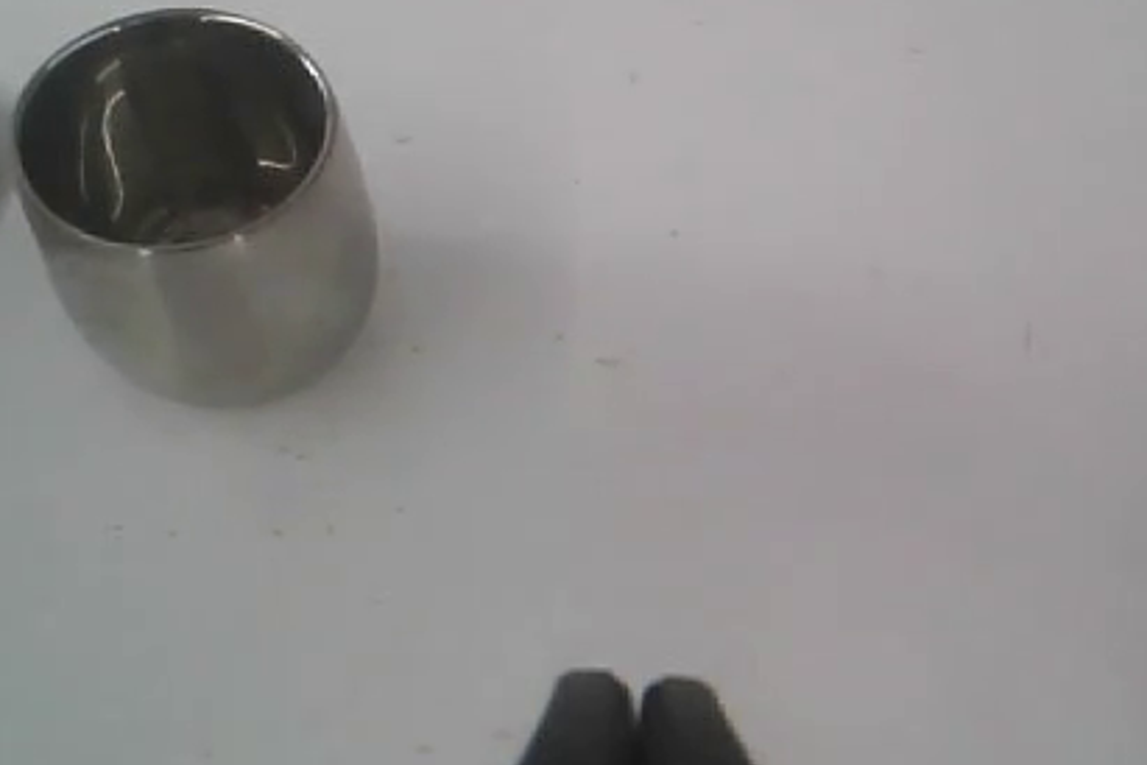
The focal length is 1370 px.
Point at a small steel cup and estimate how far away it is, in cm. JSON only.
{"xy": [191, 168], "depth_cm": 38.5}
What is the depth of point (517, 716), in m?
0.342
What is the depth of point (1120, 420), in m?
0.394
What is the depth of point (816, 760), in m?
0.339
